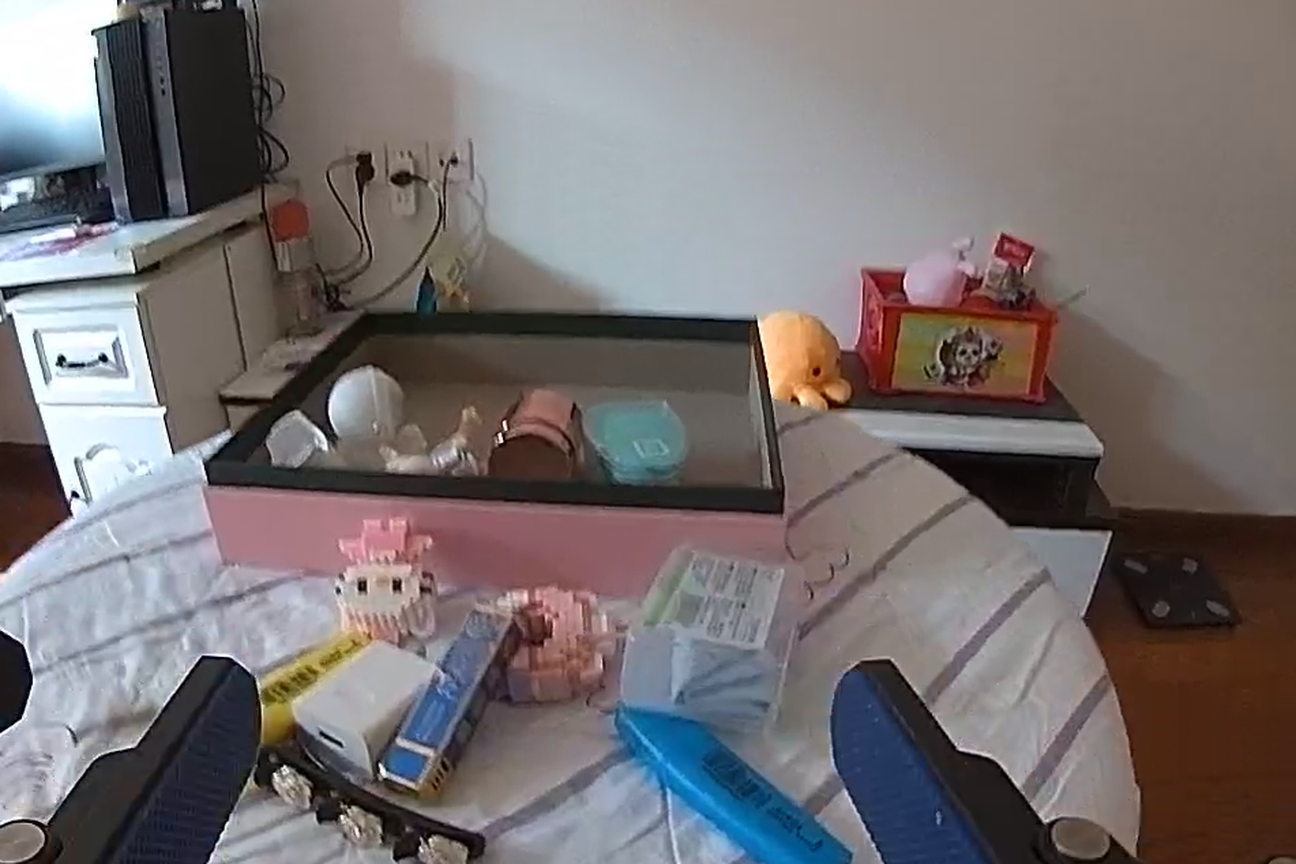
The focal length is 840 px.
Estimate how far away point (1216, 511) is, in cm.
148.0
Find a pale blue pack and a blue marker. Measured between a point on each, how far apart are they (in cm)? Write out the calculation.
Pale blue pack: pixel (714, 642), depth: about 28.5 cm
Blue marker: pixel (735, 799), depth: about 25.4 cm
Offset in the image plane: about 4.7 cm
Depth offset = 28.5 - 25.4 = 3.1 cm
Total distance = sqrt(offset in the image plane^2 + depth offset^2) = sqrt(4.7^2 + 3.1^2) = 5.6 cm
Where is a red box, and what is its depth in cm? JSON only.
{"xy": [960, 349], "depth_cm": 127.8}
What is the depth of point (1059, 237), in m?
1.346
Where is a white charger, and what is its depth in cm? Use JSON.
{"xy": [360, 706], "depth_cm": 29.5}
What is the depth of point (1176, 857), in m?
0.837
